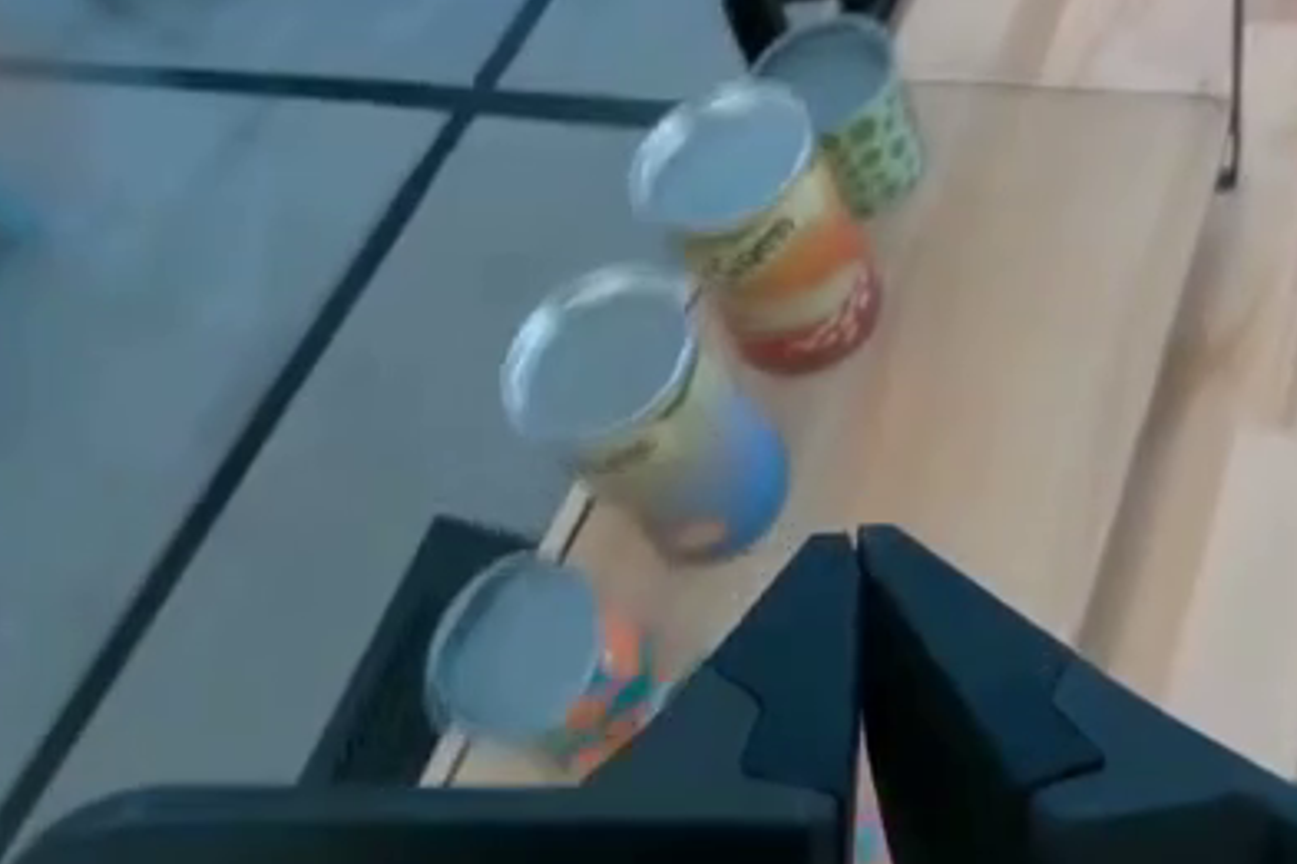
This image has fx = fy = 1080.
### The can at (732, 190) width? Tell me briefly.
Probably around 6 cm.

### Length of the can at (732, 190)? Tell me briefly.
Around 11 cm, longest side.

